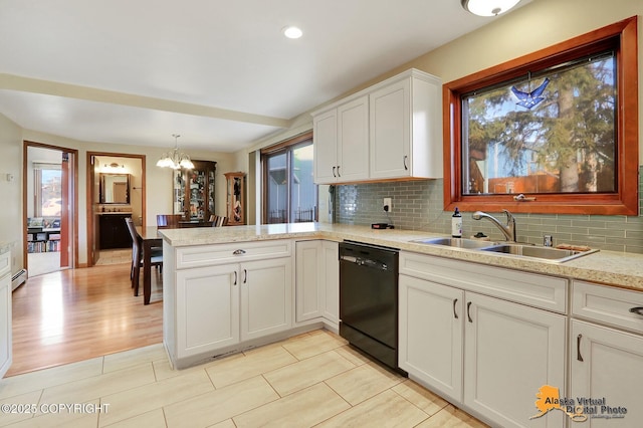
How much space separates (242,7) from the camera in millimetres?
2014

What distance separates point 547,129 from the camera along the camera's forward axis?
1988 mm

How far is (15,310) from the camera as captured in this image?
3.35m

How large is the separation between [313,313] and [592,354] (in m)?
1.95

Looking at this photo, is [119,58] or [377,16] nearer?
[377,16]

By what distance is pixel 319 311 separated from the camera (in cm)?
279

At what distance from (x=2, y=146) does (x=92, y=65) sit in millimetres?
2293

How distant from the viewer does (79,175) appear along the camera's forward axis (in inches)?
220

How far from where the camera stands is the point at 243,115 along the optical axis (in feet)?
14.2

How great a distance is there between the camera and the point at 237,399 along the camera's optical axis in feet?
6.01

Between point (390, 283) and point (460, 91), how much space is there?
1610 mm

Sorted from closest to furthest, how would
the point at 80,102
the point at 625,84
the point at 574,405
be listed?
the point at 574,405
the point at 625,84
the point at 80,102

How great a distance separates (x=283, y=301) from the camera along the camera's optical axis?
8.52ft

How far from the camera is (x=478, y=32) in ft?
7.41

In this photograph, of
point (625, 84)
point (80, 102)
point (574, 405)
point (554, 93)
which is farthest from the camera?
point (80, 102)

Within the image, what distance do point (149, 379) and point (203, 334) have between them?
1.34 feet

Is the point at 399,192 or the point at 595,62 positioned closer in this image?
the point at 595,62

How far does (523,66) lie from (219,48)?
7.33ft

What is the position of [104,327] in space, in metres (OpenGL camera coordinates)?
(-2.03, -1.06, -2.92)

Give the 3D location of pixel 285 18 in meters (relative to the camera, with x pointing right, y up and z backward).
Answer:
(-0.24, 1.33, -2.13)

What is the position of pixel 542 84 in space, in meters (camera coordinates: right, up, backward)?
(1.42, 0.83, -2.01)

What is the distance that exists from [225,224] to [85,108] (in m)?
2.69

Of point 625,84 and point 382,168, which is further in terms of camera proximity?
point 382,168
